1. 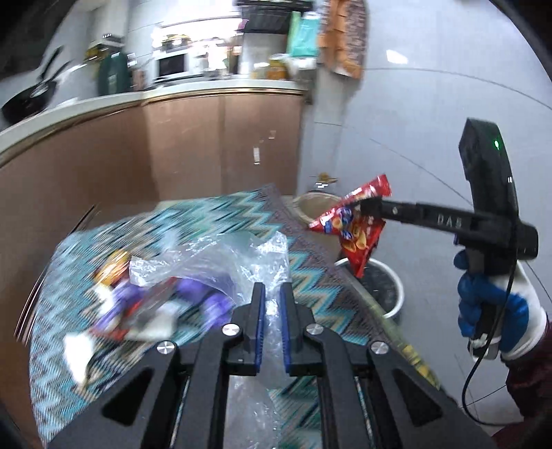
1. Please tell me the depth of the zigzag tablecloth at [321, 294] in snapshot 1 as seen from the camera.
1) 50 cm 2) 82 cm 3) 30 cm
3) 30 cm
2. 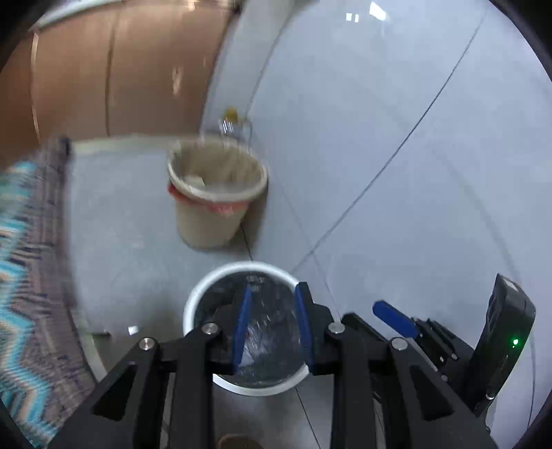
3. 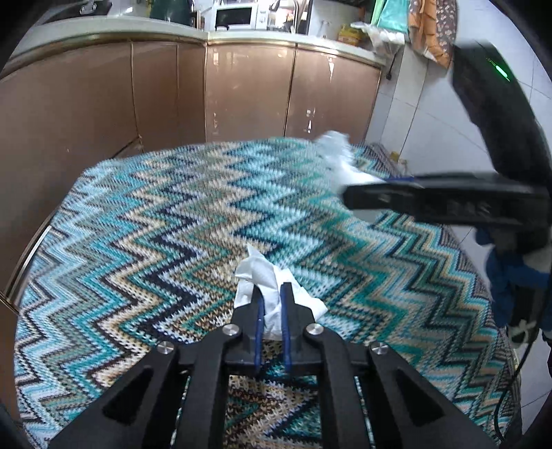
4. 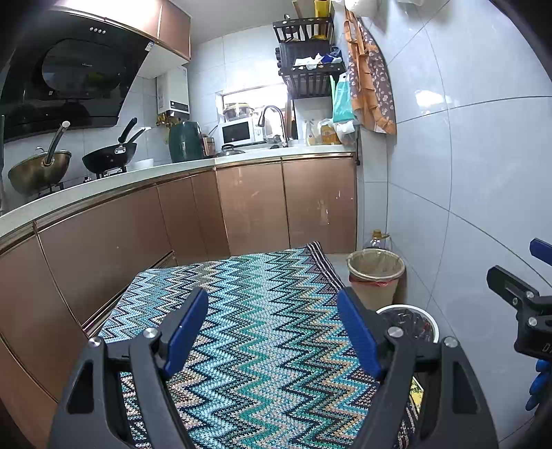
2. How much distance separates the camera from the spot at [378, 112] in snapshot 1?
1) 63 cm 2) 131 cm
1) 63 cm
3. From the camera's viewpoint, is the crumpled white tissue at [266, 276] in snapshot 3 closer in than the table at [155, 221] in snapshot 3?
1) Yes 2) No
1) Yes
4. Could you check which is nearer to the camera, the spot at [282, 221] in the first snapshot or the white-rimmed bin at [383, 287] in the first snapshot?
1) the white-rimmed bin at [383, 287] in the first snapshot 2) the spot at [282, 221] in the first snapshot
2) the spot at [282, 221] in the first snapshot
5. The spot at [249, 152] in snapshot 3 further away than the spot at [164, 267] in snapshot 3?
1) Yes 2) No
1) Yes
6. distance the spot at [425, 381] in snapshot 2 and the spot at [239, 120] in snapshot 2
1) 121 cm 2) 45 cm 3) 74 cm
3) 74 cm
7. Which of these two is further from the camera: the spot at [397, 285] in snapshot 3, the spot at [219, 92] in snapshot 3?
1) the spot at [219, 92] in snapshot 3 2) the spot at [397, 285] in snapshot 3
1) the spot at [219, 92] in snapshot 3
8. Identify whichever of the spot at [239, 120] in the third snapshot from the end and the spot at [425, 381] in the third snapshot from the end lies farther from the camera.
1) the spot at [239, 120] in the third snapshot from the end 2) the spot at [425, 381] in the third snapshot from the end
1) the spot at [239, 120] in the third snapshot from the end
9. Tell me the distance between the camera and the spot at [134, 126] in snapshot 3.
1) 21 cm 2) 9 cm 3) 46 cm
3) 46 cm
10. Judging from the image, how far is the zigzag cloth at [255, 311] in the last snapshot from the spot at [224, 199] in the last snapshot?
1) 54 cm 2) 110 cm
2) 110 cm
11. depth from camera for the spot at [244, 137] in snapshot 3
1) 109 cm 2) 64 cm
1) 109 cm
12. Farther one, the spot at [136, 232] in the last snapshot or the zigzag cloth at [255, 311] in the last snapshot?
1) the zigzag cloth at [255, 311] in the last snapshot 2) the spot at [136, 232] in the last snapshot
2) the spot at [136, 232] in the last snapshot
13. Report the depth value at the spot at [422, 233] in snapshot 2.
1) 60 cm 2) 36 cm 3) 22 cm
3) 22 cm
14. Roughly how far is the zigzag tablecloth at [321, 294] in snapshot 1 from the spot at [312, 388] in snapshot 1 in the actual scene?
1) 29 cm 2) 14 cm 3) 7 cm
2) 14 cm
